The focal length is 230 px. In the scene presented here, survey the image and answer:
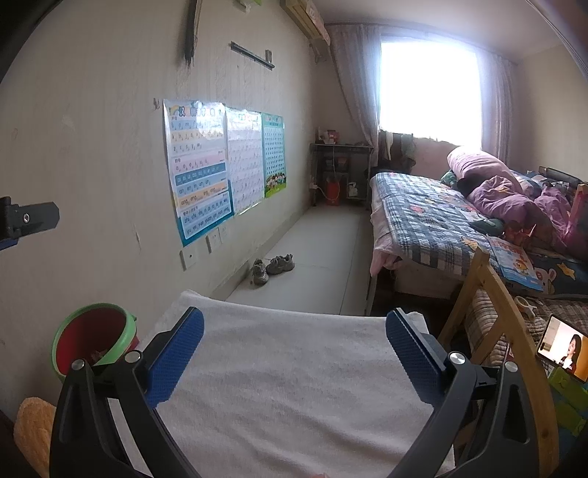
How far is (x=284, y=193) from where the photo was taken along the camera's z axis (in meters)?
1.802

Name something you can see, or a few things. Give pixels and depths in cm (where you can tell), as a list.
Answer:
- phone (562, 348)
- bed (422, 213): 84.9 cm

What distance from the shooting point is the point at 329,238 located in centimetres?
179.5

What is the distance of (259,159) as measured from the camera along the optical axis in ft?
4.389

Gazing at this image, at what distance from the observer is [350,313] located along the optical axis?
1029 millimetres

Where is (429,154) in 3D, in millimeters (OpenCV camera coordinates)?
(1666, -1149, 2264)

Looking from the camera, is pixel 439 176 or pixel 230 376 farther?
pixel 439 176

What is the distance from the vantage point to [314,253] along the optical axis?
1590mm

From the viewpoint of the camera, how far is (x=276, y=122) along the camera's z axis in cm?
147.2

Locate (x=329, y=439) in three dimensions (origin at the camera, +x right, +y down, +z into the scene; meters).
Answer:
(0.044, 0.242, 0.205)

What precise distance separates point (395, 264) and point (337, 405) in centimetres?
43.7

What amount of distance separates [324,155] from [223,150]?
1.858 metres

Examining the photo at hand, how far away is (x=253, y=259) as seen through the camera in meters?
1.405

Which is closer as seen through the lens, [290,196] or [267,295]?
[267,295]

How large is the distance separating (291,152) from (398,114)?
5.228ft

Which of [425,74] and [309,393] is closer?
[309,393]

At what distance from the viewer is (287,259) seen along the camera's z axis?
1.395m

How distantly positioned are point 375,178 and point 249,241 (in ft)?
4.185
